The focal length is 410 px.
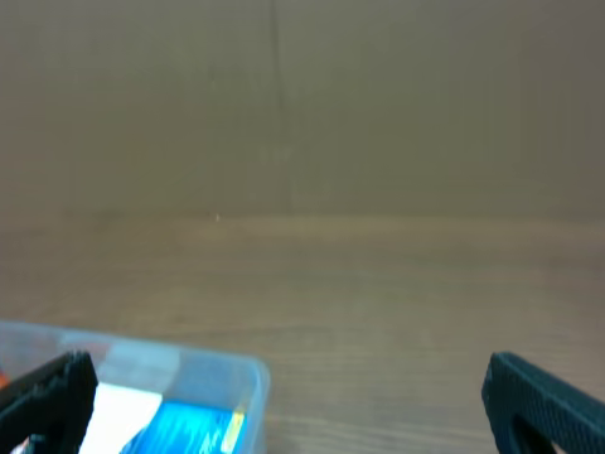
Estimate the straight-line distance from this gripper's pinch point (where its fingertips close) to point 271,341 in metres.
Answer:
0.388

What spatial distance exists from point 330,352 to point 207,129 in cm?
39.1

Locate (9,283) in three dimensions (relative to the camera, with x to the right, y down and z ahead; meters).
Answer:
(-0.441, 0.085, 0.591)

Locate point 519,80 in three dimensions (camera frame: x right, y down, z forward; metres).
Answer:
(0.291, -0.197, 0.558)

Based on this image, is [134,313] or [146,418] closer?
[146,418]

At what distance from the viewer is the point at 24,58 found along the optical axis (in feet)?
1.982

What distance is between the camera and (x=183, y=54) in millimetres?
582

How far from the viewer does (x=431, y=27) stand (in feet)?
1.754

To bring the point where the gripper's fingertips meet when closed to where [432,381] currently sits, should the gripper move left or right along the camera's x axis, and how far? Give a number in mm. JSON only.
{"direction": "right", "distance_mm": 134}

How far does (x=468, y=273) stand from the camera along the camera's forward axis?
0.551 m

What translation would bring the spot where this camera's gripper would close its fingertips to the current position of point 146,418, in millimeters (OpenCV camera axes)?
(-132, 133, 256)

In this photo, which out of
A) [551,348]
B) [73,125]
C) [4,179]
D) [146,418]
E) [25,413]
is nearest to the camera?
[25,413]

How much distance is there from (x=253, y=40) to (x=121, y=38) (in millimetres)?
196

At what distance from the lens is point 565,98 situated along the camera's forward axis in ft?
1.854

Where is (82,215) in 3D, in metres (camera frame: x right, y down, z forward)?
(-0.418, -0.023, 0.754)

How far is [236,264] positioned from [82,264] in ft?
0.810

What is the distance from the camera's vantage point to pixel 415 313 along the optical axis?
49.3 cm

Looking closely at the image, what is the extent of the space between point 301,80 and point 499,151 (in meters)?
0.309

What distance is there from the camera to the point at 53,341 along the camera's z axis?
37.0 cm

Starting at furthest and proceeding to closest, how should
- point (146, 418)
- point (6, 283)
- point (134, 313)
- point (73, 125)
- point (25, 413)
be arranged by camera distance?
point (73, 125), point (6, 283), point (134, 313), point (146, 418), point (25, 413)

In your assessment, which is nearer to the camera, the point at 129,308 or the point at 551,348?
the point at 551,348

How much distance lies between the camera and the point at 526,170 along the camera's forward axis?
624 mm

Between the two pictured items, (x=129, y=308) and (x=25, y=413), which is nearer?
(x=25, y=413)

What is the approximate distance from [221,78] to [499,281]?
0.474 meters

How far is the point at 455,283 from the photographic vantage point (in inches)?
21.07

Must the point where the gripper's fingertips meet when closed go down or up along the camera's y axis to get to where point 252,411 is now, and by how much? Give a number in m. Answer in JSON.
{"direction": "down", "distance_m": 0.101}

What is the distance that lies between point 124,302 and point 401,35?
1.681ft
